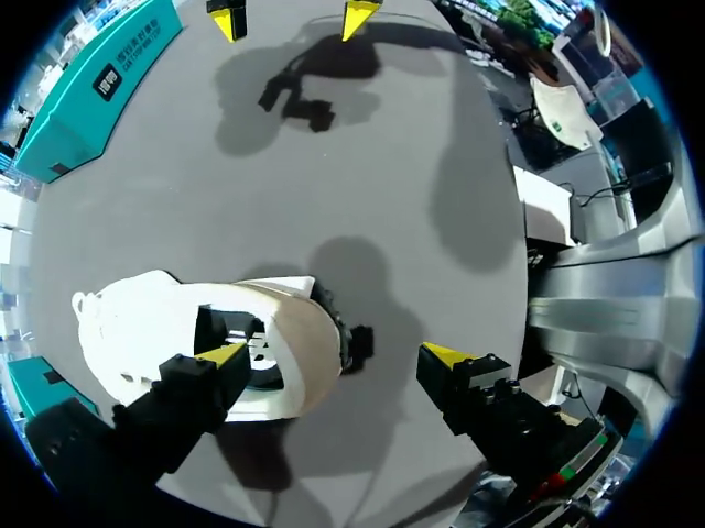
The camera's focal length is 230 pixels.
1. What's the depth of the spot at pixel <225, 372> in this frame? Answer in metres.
I'd estimate 0.076 m.
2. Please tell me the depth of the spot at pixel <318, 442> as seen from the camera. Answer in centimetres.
Maybe 18.5 cm.
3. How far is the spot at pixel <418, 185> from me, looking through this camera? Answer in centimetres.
The depth is 22.1 cm.
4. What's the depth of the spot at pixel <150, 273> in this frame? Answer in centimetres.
About 17.4 cm from the camera.
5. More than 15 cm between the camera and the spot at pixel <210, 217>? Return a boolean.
True
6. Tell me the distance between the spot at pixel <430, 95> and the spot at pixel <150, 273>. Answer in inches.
Best guess: 15.5 in.
